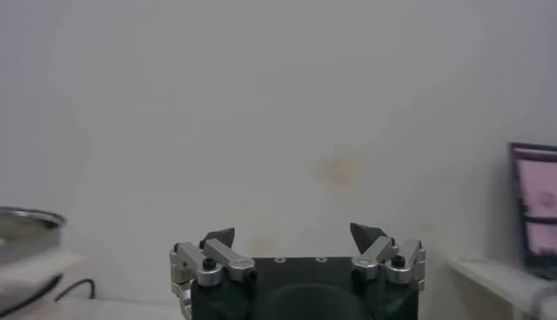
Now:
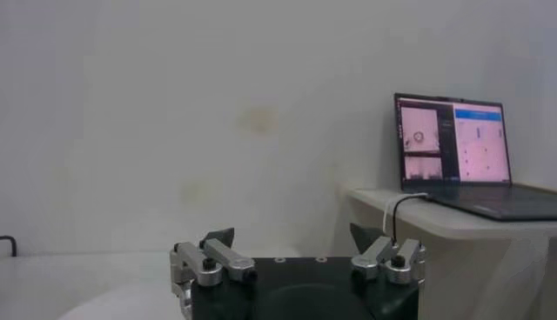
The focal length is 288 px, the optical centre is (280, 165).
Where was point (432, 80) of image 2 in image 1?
out of view
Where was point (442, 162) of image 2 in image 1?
out of view
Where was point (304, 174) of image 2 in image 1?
[391, 235]
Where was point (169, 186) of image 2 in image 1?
[241, 240]
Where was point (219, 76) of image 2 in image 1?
[300, 124]
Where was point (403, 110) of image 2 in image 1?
[522, 163]
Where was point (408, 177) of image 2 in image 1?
[536, 252]
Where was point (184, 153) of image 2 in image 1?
[259, 205]
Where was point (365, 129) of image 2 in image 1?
[469, 185]
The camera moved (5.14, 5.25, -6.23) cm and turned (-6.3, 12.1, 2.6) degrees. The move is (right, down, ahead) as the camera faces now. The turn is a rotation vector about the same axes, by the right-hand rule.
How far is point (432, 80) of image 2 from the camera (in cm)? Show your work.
Match in image 1: out of view, so can't triangulate
Estimated depth: about 81.3 cm
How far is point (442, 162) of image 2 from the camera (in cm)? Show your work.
Match in image 1: out of view, so can't triangulate
Estimated depth: about 74.9 cm
